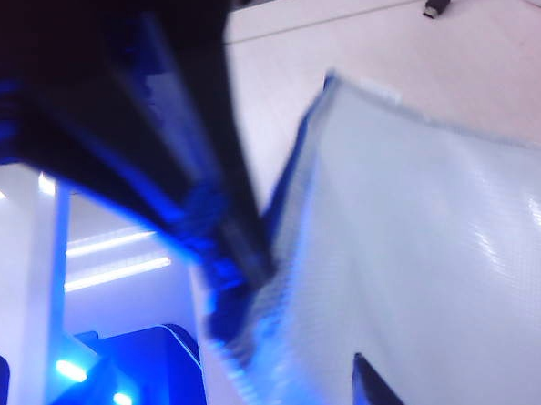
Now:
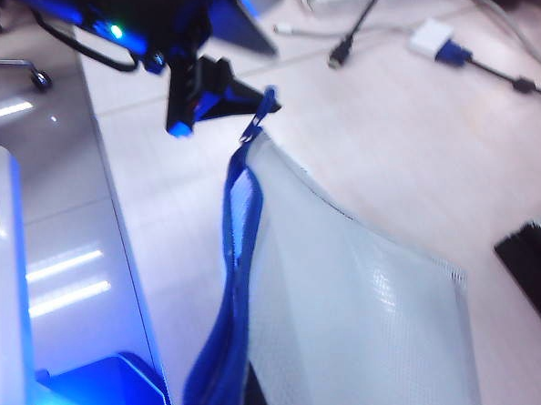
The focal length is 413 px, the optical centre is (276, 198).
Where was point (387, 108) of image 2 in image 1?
[496, 65]
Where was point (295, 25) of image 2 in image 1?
out of view
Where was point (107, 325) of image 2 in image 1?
[157, 296]
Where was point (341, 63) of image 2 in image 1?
[439, 12]
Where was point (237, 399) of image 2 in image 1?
on the gripper
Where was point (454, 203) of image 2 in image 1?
out of view
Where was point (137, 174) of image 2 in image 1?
hidden
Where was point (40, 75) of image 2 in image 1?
hidden
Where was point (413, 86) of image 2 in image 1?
[530, 42]
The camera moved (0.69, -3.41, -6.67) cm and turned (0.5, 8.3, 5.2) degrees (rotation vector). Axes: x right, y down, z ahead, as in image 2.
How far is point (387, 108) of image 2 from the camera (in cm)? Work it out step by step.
In image 1: (496, 65)
Lens distortion: small
Corrected for the turn = (496, 65) rotated by (-0.5, -8.3, -5.2) degrees = (412, 61)
Parallax in y = 61 − 108 = -47 px
Pixels from centre = 61 − 198 = -137 px
Depth = (focal length × move down − pixels from centre × move ahead) / parallax = (413 × (-3.41) − (-137) × (-6.67)) / (-47) = (-1408.33 − 913.79) / (-47) = -2322.12 / (-47) = 49.4 cm
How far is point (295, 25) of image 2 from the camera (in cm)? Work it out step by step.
In image 1: out of view, so can't triangulate
Depth by eye ≈ 58.2 cm
